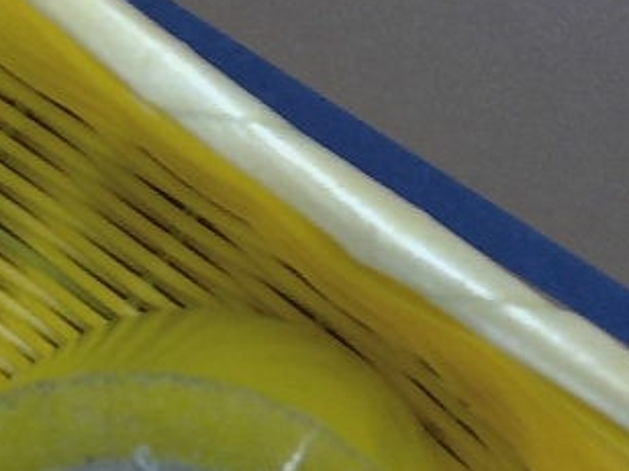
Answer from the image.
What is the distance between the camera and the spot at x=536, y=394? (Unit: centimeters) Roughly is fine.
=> 15 cm.
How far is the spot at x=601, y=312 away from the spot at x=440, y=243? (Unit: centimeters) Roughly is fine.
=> 9 cm.
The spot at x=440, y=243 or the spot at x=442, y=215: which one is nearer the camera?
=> The spot at x=440, y=243.
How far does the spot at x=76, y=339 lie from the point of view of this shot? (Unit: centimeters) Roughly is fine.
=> 20 cm.
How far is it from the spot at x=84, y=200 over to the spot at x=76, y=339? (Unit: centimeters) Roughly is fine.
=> 3 cm.
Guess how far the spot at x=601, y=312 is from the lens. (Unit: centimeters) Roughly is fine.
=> 20 cm.
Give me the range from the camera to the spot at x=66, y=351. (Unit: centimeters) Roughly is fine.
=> 19 cm.
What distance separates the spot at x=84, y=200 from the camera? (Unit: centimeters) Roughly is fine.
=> 20 cm.
